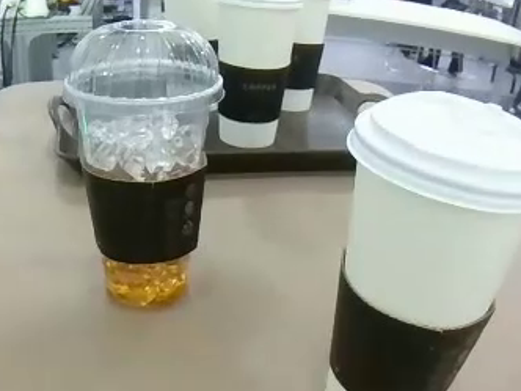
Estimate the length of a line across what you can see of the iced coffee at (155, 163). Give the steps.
Actual span: about 7.5 cm
Opposite edges: (78, 150), (203, 171)
Span in the image = sqrt((203 - 78)^2 + (171 - 150)^2) = 127 px
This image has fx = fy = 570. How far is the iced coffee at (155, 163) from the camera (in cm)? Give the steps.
Distance = focal length * actual span / span in the image = 570 * 7.5 / 127 = 33.7 cm
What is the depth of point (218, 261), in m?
0.426
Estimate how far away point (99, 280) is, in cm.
40.0
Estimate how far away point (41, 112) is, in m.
0.686
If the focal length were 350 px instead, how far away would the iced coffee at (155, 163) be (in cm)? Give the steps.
Distance = focal length * actual span / span in the image = 350 * 7.5 / 127 = 20.7 cm
